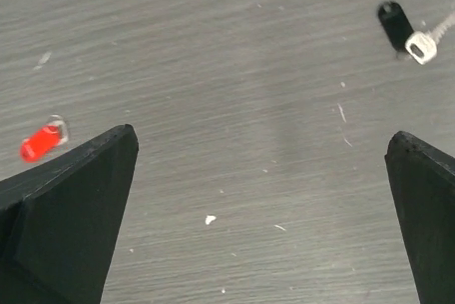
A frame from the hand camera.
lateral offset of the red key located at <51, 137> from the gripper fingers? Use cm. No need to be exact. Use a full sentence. Laterally, the red key located at <51, 137> lies away from the gripper tips by 21 cm to the left.
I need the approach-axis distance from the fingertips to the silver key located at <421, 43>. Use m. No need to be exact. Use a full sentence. The silver key located at <421, 43> lies ahead of the gripper tips, along the gripper axis, by 0.19 m.
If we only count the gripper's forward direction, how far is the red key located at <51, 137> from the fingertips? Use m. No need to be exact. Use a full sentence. The along-axis distance from the fingertips to the red key located at <51, 137> works out to 0.16 m.
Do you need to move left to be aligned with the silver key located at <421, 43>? No.
